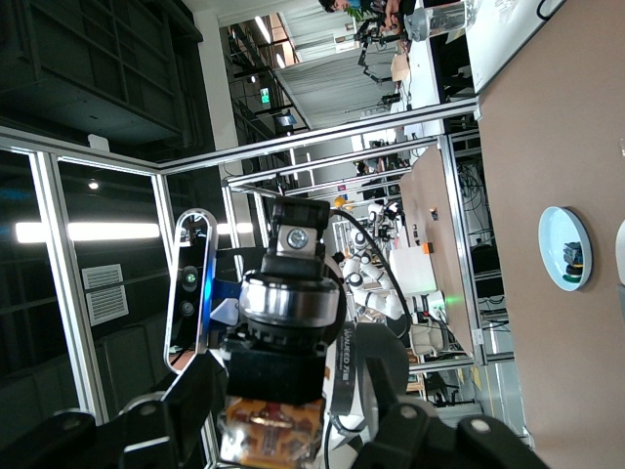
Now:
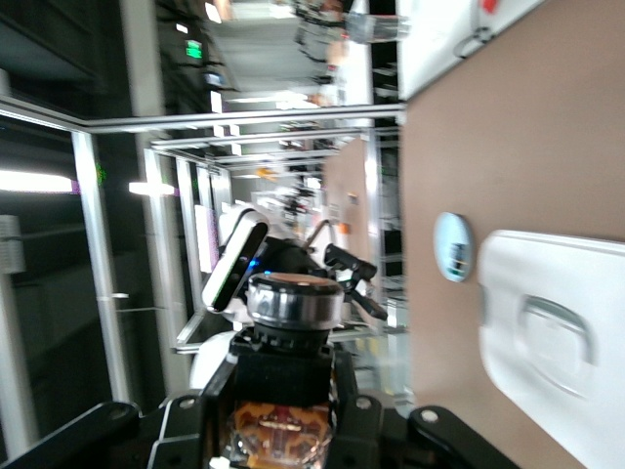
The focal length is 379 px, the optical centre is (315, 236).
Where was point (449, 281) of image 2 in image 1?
[564, 292]
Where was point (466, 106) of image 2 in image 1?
[557, 72]
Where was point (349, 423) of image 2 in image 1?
on the gripper
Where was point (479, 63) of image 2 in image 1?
[567, 17]
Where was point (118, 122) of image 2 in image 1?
[189, 160]
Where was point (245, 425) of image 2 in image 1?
moved
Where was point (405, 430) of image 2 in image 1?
on the gripper
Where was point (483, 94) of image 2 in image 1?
[581, 50]
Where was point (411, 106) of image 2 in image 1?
[486, 93]
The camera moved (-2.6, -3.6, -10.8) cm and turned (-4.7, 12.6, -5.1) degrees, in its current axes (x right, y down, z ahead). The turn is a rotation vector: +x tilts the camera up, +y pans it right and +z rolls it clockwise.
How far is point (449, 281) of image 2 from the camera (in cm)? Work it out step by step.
Match in image 1: (564, 292)
Lens distortion: small
Corrected for the turn = (564, 292) rotated by (4.7, -12.6, 5.1) degrees = (453, 272)
Parallax in y = 272 - 281 = -9 px, too small to triangulate
Depth ≈ 110.4 cm
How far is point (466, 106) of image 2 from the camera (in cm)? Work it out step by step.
Match in image 1: (557, 72)
Lens distortion: small
Corrected for the turn = (557, 72) rotated by (4.7, -12.6, 5.1) degrees = (472, 72)
Parallax in y = 72 - 106 = -34 px
Pixels from centre = 72 - 236 = -164 px
Depth = (focal length * move down - pixels from centre * move ahead) / parallax = (379 * (-3.6) - (-164) * (-10.8)) / (-34) = (-1364.4 - 1771.2) / (-34) = -3135.6 / (-34) = 92.2 cm
